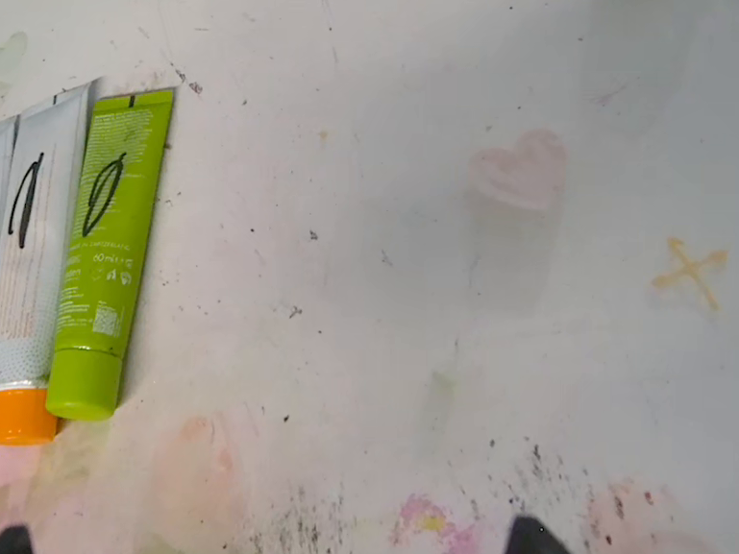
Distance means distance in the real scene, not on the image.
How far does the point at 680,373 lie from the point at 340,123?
159mm

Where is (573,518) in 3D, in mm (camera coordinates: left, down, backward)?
(-65, 74, -251)

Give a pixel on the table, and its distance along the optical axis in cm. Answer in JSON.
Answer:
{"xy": [300, 541], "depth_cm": 26.1}

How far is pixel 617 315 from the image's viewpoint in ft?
0.866

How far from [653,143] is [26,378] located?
0.275 m

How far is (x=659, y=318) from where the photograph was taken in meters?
0.262

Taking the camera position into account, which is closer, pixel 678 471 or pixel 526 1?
pixel 678 471

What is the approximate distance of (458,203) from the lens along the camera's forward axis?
0.284m

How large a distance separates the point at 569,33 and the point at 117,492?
10.63 inches

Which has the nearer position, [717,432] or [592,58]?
[717,432]

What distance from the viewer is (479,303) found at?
0.272m

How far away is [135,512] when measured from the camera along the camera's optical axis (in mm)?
274

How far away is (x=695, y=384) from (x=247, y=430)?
0.163 metres

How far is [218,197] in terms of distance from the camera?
30.3 cm

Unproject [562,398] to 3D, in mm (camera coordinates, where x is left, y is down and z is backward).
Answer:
(-66, 39, -260)

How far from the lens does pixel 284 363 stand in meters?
0.278

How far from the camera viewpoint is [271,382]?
0.277 metres

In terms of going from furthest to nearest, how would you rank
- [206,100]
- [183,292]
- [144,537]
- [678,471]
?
[206,100], [183,292], [144,537], [678,471]
